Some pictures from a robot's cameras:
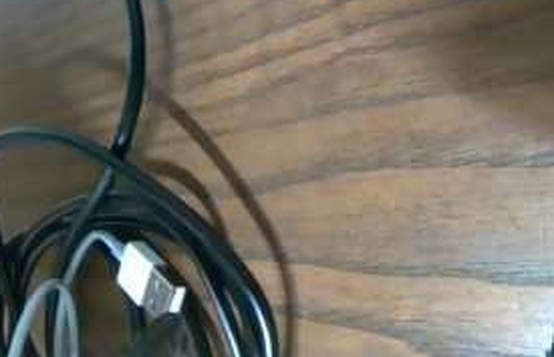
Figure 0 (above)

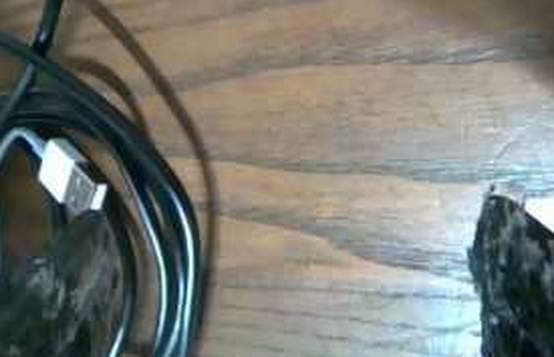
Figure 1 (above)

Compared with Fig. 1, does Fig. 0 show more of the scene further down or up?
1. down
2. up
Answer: 2
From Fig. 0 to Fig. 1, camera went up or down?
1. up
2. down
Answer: 2
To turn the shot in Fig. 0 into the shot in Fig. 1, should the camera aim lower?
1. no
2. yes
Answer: 2
